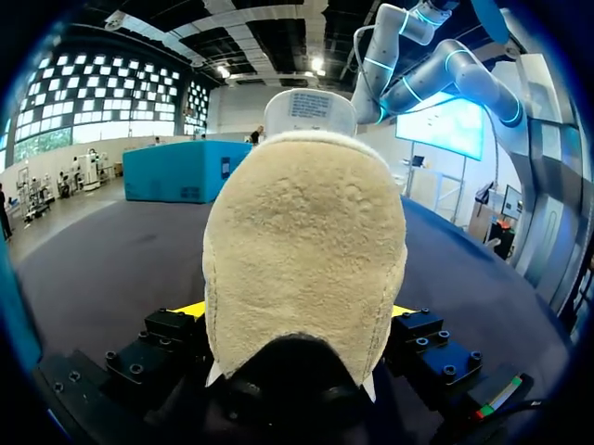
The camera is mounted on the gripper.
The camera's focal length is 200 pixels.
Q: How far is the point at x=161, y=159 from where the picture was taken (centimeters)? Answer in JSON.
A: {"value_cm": 35.7}
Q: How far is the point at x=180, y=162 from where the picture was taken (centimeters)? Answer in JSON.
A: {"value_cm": 36.0}
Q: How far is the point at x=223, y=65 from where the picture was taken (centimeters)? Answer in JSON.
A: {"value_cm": 433.6}
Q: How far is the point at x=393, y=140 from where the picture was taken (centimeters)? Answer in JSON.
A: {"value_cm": 397.2}
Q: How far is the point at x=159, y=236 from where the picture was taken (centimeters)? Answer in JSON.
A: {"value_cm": 23.8}
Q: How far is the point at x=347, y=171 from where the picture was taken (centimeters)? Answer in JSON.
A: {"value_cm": 5.4}
